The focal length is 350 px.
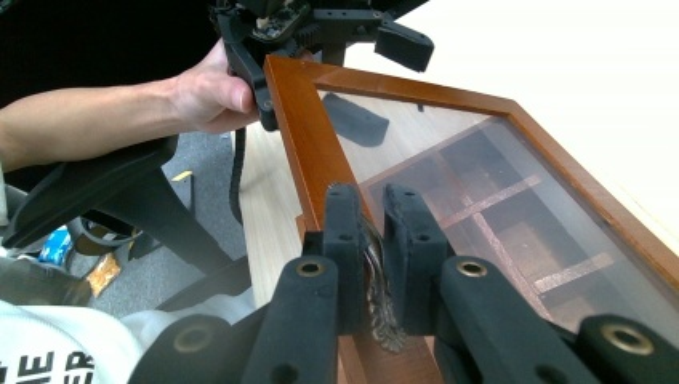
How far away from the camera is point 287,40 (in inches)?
8.98

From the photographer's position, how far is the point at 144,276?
1.492m

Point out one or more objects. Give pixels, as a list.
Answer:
- small ornate metal clasp (380, 293)

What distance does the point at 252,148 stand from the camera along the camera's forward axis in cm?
46.1

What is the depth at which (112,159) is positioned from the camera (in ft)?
1.269

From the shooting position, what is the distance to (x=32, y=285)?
1.524 meters

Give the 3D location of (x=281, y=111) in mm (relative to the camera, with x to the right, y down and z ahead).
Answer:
(-29, -40, 173)

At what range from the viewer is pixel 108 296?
1510 millimetres

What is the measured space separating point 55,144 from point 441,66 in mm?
443

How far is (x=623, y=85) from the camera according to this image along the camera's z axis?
305 mm

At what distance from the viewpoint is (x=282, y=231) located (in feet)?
1.209

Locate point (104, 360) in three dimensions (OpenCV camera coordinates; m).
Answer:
(-0.231, 0.167, 0.341)

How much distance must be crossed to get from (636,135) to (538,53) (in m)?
0.131

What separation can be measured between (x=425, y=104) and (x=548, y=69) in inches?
7.78

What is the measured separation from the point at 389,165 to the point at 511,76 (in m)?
0.257

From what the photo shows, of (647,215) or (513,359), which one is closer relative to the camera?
(513,359)

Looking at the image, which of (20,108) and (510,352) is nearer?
(510,352)

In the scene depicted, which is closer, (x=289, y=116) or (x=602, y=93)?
(x=289, y=116)
